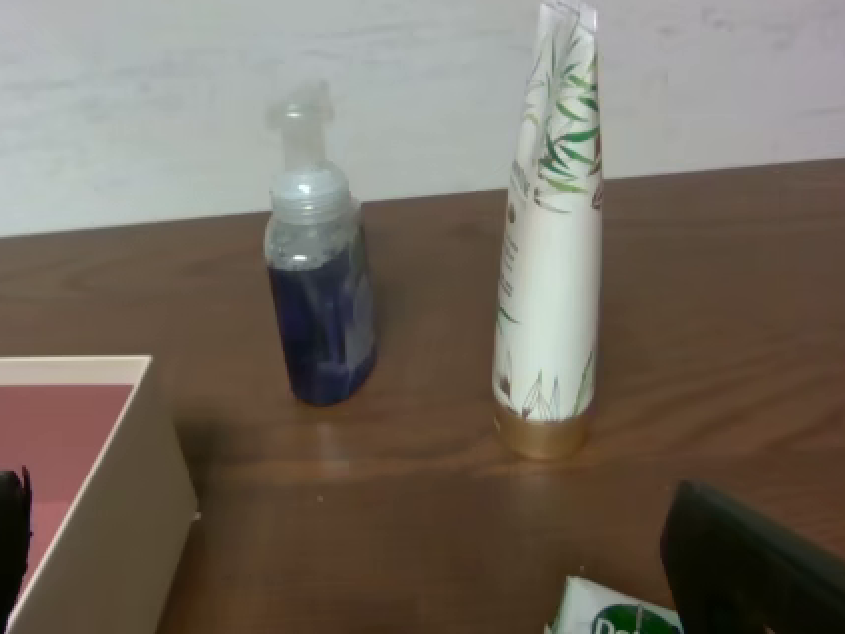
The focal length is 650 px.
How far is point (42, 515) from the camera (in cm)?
31.4
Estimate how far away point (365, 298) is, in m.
0.367
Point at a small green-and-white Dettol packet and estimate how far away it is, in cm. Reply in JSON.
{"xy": [608, 623], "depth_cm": 21.6}
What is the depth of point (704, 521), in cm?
8.5
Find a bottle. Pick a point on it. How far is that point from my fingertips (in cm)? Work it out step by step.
Where the fingertips would meet: at (341, 530), depth ≈ 9.5 cm
Bottle: at (315, 246), depth ≈ 32.6 cm
Ahead = object depth - fingertip depth = 32.6 - 9.5 = 23.1 cm
Right of the fingertips ≈ -1.3 cm
Down from the fingertips ≈ -5.8 cm
Distance = √(ahead² + right² + down²) = √(23.1² + (-1.3)² + (-5.8)²) = 23.9 cm
